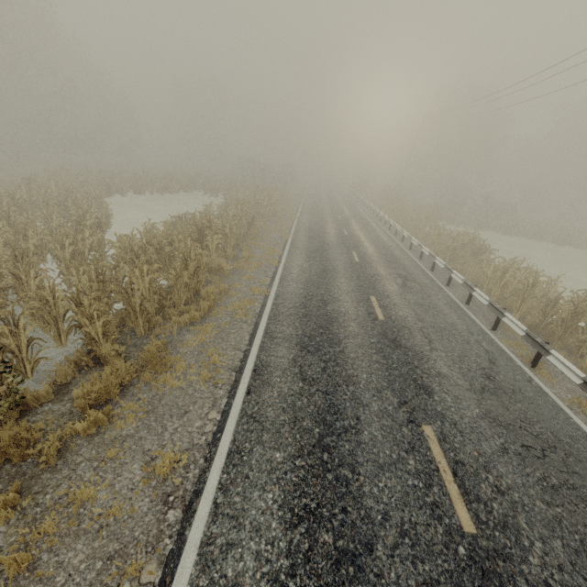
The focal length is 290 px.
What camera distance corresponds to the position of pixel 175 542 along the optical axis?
370 centimetres

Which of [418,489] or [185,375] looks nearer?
[418,489]

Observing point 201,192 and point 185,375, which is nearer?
point 185,375

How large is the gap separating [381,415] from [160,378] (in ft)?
15.0

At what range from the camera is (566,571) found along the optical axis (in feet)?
12.2

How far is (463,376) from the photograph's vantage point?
7141 mm

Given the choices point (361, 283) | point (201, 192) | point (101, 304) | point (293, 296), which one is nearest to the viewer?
point (101, 304)

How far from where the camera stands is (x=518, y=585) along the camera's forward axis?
352 centimetres

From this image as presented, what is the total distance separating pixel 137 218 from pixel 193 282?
15946 mm

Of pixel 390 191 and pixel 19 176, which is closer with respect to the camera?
pixel 19 176

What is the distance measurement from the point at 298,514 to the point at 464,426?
3.69 m

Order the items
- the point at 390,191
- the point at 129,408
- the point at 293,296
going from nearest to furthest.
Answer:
1. the point at 129,408
2. the point at 293,296
3. the point at 390,191

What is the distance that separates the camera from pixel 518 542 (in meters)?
3.94

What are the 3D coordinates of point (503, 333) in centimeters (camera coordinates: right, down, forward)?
(718, 136, 1002)

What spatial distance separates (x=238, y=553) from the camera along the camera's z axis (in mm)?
3561

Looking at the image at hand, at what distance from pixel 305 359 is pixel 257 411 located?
194 cm

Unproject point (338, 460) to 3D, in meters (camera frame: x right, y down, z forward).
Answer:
(0.73, 2.71, 4.75)

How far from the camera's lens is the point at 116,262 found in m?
8.86

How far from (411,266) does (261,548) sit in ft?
46.0

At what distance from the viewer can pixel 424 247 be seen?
53.3 feet

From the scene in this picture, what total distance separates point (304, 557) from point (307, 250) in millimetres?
13158

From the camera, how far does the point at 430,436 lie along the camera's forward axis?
5.37 metres
